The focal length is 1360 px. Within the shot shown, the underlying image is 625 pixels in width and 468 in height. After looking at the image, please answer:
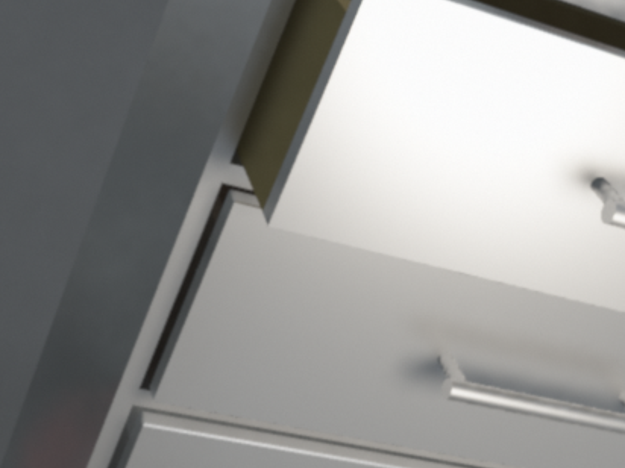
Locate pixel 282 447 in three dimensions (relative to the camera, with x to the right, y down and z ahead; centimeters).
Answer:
(-1.5, 11.2, 71.0)

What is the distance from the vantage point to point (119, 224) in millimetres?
747

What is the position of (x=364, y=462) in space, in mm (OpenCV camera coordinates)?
(28, 123, 729)

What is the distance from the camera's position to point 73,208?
1447mm

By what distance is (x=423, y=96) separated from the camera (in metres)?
0.569

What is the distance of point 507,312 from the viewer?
70.0 cm

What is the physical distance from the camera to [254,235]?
2.101 ft

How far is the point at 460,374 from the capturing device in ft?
2.252

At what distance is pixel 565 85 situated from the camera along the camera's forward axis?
0.583 meters

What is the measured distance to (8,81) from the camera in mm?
1678

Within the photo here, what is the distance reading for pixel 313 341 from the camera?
0.680m

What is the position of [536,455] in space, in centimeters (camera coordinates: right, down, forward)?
(12.4, 12.3, 75.6)
